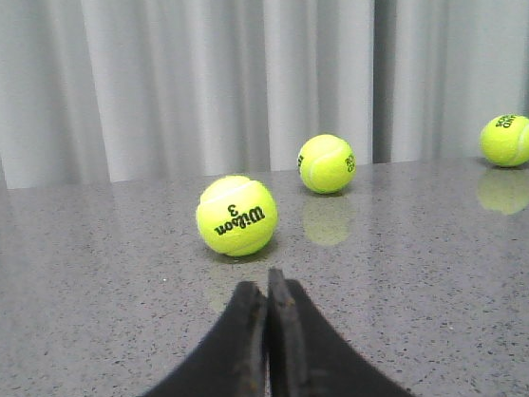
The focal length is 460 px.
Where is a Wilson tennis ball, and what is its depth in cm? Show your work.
Pixel: (327, 160)
Edges: (321, 135), (332, 192)
Size in pixels = sqrt((332 - 321)^2 + (192 - 135)^2) = 58 px
Actual size: about 6.9 cm
Distance from the camera = focal length * actual size / size in pixels = 460 * 6.9 / 58 = 54.7 cm
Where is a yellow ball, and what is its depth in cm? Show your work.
Pixel: (236, 214)
Edges: (224, 254), (248, 178)
Size in pixels = sqrt((248 - 224)^2 + (254 - 178)^2) = 80 px
Actual size: about 6.6 cm
Distance from the camera = focal length * actual size / size in pixels = 460 * 6.6 / 80 = 38.0 cm
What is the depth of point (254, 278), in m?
0.358
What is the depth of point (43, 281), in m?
0.380
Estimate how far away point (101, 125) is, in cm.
65.6
